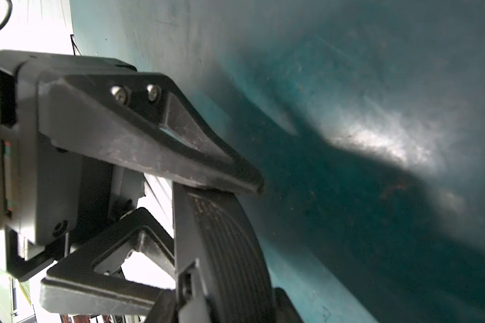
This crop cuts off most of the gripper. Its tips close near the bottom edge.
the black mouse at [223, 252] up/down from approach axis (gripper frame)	up by 31mm
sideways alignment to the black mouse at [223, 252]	right by 2mm
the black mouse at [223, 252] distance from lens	76mm
